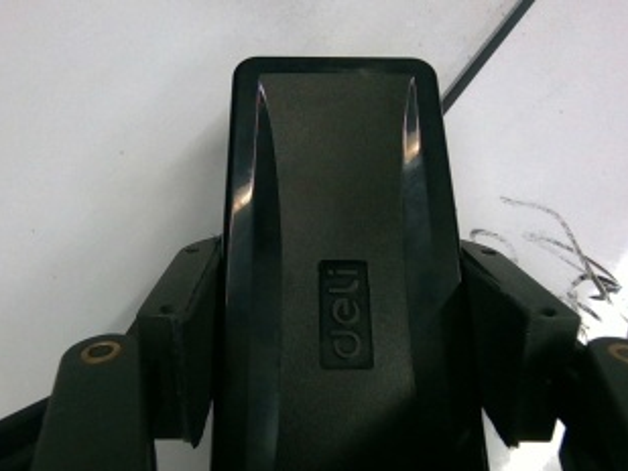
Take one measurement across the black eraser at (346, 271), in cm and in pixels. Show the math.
Actual span ≈ 4.3 cm
Edge pixels: (226, 271), (458, 271)
Apparent span = 458 - 226 = 232 px
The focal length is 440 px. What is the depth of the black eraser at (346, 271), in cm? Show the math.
Distance = focal length × actual span / apparent span = 440 × 4.3 / 232 = 8.2 cm
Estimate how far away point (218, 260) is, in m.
0.088
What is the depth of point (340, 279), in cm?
8.1
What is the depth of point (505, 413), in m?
0.071
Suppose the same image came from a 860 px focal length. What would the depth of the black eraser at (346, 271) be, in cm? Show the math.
Distance = focal length × actual span / apparent span = 860 × 4.3 / 232 = 15.9 cm
